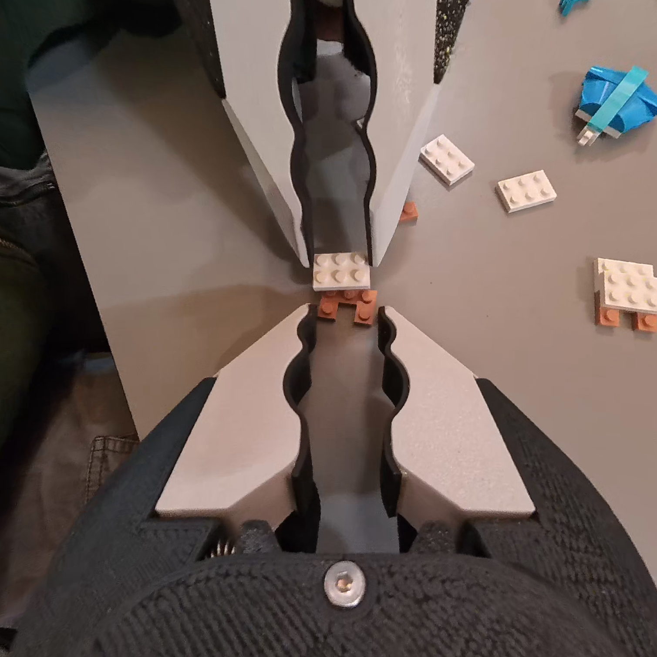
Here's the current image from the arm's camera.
Query: Work out how far point <513, 313> is from the camera's viewpoint.
(A) 31.0 cm (B) 15.2 cm
Result: (B)
Query: Work out how far point <212, 420> is from the camera's viewpoint.
(A) 8.3 cm (B) 4.7 cm (C) 2.6 cm
Result: (A)
Query: Work out how far point <327, 426> is from the camera's viewpoint.
(A) 28.9 cm (B) 14.3 cm
Result: (B)
Query: Work out how far point <620, 253> is from the camera's viewpoint.
(A) 7.8 cm (B) 15.7 cm
Result: (B)
Query: Work out how far point <278, 48> is from the camera's viewpoint.
(A) 11.4 cm (B) 16.1 cm
Result: (A)
Query: Work out how far point <325, 137> is from the camera's viewpoint.
(A) 28.7 cm (B) 18.7 cm
Result: (B)
